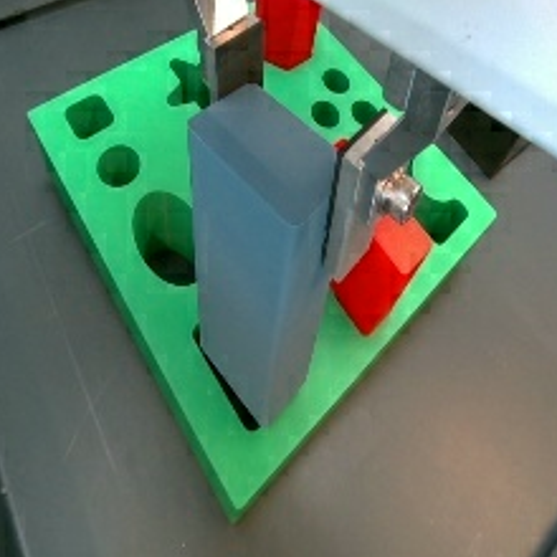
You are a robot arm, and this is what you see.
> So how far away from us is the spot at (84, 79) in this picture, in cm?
The z-distance from the camera to the spot at (84, 79) is 33.7 centimeters.
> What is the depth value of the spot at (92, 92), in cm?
The spot at (92, 92) has a depth from the camera of 26.6 centimeters.
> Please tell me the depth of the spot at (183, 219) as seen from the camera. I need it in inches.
The camera is separated from the spot at (183, 219) by 10.0 inches.
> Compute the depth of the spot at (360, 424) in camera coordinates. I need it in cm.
Looking through the camera, the spot at (360, 424) is about 25.7 centimeters away.
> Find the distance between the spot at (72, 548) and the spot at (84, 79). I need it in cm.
distance from the spot at (72, 548) to the spot at (84, 79) is roughly 27.9 centimeters
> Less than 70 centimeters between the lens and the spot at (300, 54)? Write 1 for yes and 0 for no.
1
